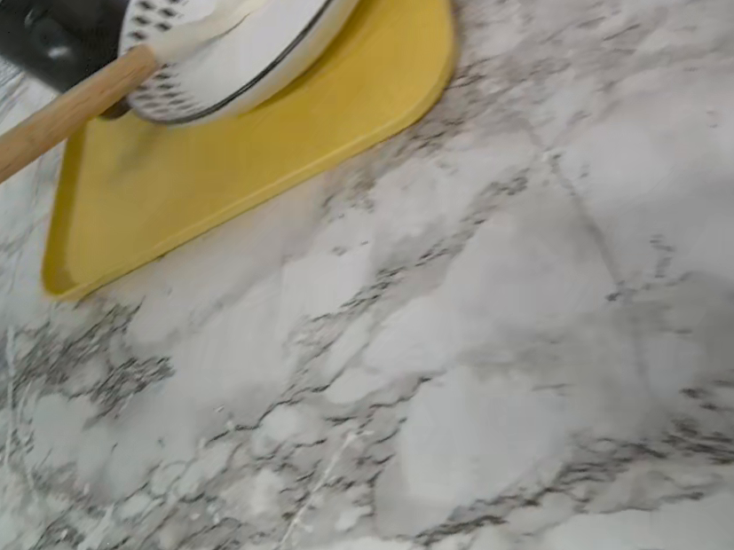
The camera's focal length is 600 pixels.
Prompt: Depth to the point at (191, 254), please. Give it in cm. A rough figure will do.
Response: 34 cm

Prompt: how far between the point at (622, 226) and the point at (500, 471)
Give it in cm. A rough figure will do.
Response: 9 cm

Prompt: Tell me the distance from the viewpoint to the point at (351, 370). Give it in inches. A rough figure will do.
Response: 10 in

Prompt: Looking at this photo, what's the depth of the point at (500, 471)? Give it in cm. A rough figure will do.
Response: 20 cm

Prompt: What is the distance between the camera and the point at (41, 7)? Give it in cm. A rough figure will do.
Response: 37 cm

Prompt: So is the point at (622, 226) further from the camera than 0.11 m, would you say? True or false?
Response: true

